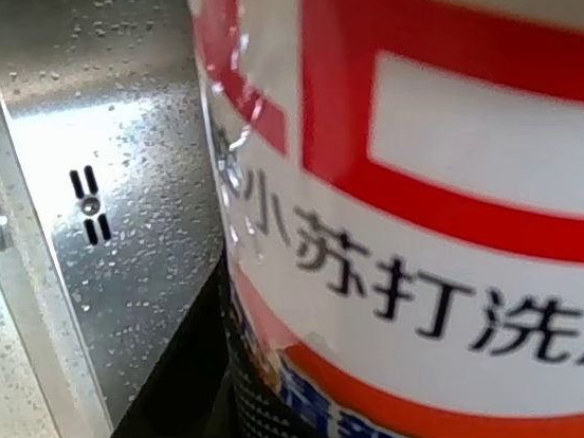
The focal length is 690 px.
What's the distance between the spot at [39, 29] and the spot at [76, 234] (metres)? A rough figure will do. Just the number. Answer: 0.12
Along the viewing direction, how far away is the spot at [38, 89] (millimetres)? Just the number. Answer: 394
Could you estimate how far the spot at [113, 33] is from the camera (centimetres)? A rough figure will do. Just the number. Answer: 41
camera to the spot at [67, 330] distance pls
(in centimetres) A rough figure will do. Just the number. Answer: 44
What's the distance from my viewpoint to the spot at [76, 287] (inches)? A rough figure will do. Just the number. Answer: 17
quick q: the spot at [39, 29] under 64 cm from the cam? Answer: yes
